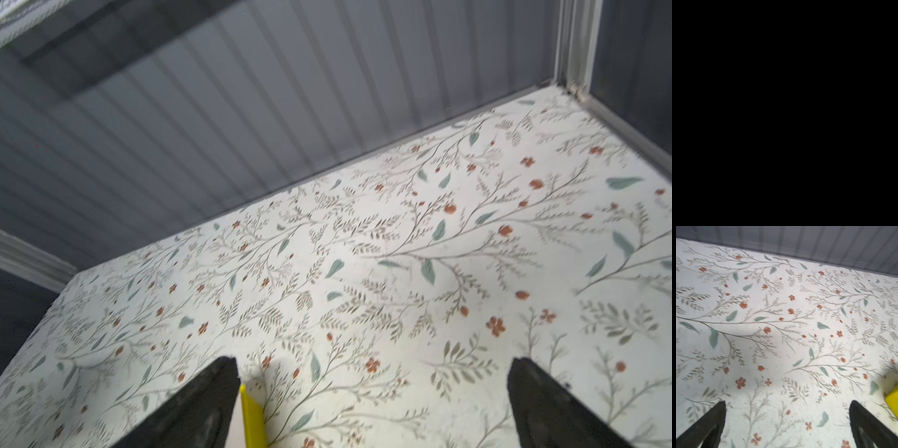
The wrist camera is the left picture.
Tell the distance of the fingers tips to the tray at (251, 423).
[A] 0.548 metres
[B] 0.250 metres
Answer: B
